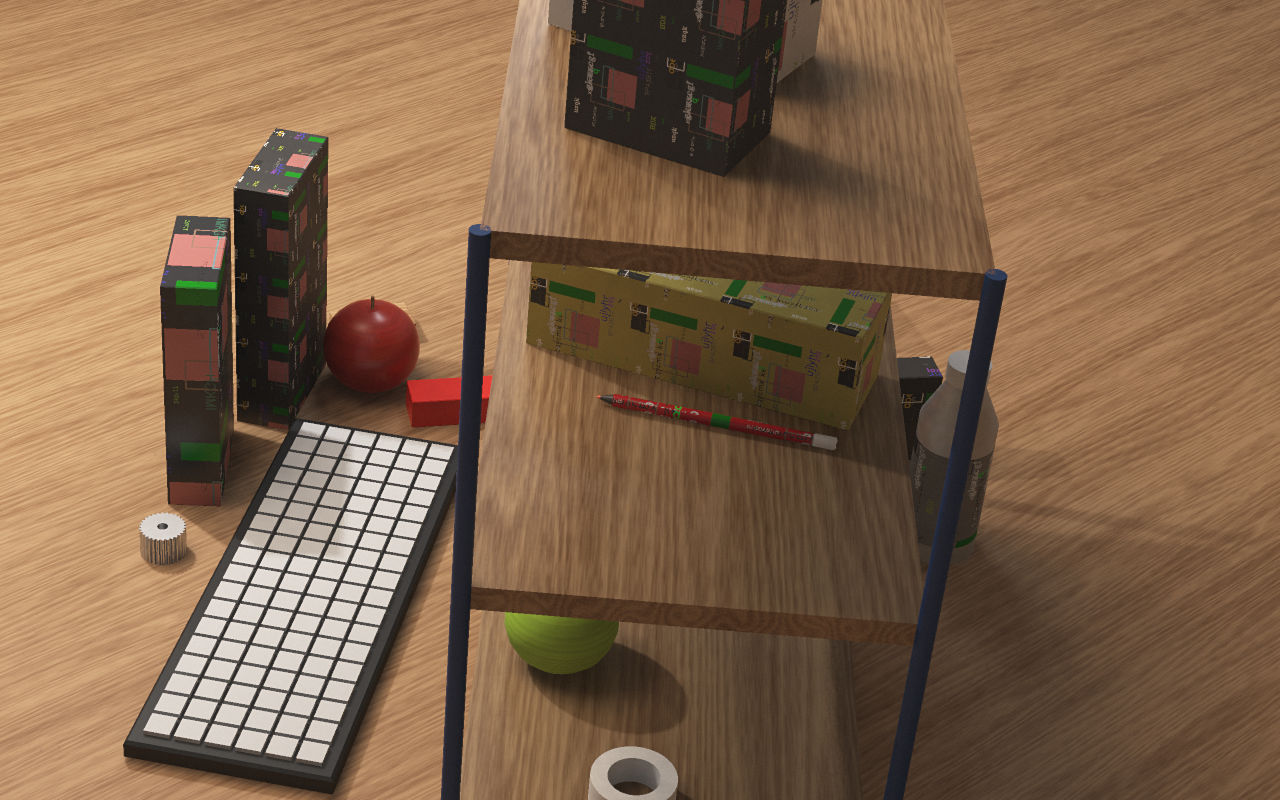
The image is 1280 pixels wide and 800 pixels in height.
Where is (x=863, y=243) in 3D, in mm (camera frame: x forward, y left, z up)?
(1114, -106, 75)

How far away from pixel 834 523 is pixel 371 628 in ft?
1.196

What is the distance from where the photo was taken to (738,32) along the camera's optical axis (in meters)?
1.113

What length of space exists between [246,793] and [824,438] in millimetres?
406

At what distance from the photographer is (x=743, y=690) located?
1488 millimetres

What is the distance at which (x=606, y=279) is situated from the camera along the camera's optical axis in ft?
4.479

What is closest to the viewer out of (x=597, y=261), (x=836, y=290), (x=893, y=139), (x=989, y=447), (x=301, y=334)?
(x=597, y=261)

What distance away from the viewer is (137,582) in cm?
155.0

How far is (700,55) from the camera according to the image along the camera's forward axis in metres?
1.128

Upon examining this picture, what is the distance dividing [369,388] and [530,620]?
34.6 cm

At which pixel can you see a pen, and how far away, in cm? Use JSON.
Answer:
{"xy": [720, 421], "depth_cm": 134.8}

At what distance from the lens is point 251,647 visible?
1480 millimetres

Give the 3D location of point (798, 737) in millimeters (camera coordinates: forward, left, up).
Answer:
(1456, -99, -210)

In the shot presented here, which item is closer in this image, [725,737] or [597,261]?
[597,261]

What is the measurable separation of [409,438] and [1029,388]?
49.7cm

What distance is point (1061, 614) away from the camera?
160.5cm

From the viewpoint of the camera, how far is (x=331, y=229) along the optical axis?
6.403 ft

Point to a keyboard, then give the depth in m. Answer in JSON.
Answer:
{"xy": [301, 610], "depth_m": 1.514}

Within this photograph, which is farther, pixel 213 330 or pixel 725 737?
pixel 213 330
